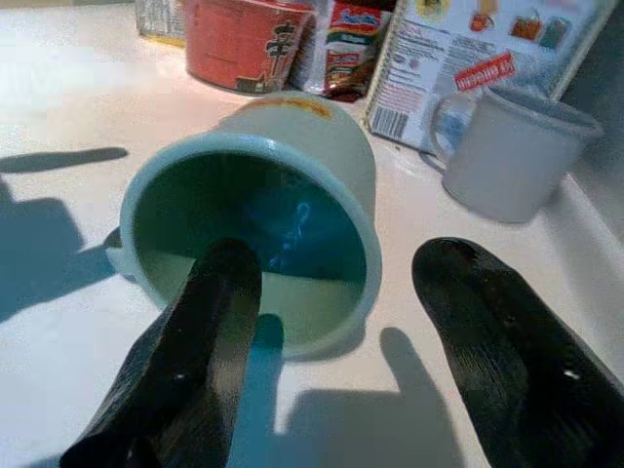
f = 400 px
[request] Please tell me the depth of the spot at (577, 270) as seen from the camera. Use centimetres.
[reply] 24.0 centimetres, roughly.
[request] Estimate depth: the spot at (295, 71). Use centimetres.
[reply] Estimated at 43.2 centimetres.
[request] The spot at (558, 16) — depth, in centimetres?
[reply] 27.9 centimetres.
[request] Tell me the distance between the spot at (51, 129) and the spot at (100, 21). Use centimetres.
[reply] I'd say 30.3 centimetres.
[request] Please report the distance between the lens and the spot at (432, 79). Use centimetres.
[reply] Maybe 33.4 centimetres.
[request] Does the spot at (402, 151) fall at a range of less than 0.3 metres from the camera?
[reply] no
